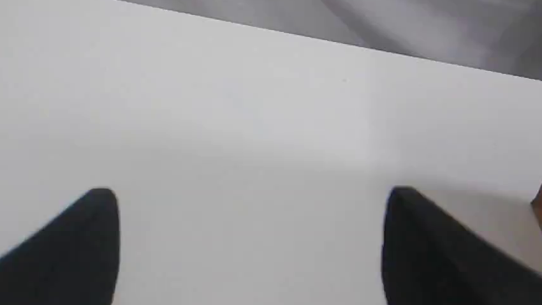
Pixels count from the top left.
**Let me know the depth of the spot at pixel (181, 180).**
39.5cm.

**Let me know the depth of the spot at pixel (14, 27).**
54.7cm.

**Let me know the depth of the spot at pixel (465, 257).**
9.1cm.

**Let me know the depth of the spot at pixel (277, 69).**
55.6cm.

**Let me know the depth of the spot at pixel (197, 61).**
54.5cm.

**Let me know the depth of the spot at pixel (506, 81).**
60.9cm.

